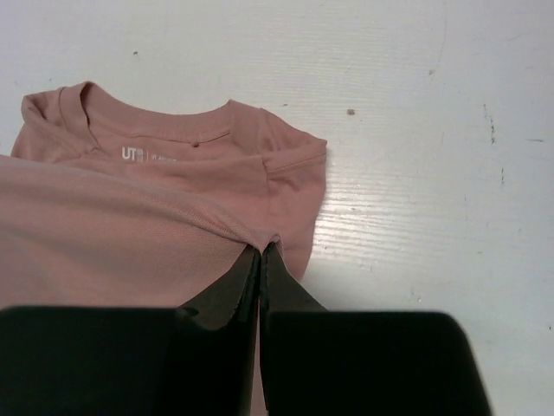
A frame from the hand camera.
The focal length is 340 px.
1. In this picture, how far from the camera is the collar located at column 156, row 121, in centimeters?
About 30 cm.
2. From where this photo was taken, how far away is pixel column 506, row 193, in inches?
10 in, roughly.
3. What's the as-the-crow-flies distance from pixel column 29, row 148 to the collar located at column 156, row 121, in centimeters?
Somewhere around 12 cm.
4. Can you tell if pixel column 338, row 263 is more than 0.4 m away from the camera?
No.
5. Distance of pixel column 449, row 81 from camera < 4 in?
No.
